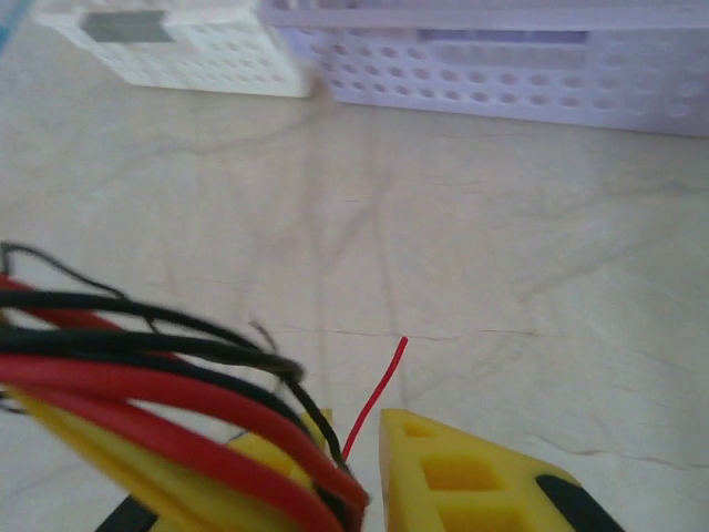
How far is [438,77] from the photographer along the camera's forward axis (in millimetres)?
226

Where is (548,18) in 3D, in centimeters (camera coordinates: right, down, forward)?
(7.5, -9.4, 16.2)

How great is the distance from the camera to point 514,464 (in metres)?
0.067

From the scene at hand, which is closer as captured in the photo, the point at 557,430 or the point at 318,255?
the point at 557,430

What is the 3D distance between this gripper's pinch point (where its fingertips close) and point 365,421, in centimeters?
13.3

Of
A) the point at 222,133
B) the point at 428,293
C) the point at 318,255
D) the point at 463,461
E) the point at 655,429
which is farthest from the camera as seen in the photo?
the point at 222,133

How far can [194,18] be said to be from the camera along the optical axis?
9.50 inches

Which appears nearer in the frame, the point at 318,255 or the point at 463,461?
the point at 463,461

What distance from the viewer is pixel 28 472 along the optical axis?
28.4 centimetres

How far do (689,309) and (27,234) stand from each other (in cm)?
46.4

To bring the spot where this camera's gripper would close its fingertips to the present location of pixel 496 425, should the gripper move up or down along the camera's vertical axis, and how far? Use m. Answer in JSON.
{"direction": "down", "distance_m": 0.037}

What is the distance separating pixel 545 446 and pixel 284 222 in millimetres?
189

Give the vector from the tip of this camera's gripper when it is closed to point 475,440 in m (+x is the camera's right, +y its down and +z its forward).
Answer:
(0.020, -0.005, -0.018)

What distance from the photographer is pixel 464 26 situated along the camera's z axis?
177 millimetres

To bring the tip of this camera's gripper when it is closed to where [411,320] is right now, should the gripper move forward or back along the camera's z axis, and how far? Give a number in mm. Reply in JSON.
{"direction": "forward", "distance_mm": 135}

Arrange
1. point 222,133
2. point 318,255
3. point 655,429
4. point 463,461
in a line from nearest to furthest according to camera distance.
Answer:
point 463,461 → point 655,429 → point 318,255 → point 222,133

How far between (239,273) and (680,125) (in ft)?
0.810

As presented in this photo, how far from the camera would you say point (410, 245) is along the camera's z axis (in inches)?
9.53

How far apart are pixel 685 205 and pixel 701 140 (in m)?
0.035

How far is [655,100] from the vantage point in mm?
190

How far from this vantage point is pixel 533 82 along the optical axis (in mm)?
205

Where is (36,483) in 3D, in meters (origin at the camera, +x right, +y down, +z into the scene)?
(-0.203, 0.140, 0.279)

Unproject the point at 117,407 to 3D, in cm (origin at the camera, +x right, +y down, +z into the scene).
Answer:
(-2.5, 1.5, 4.7)

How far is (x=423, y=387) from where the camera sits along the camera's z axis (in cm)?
21.5

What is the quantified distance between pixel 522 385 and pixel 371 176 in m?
0.144

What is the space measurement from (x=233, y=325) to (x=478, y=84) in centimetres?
19.3

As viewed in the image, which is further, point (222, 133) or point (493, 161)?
point (222, 133)
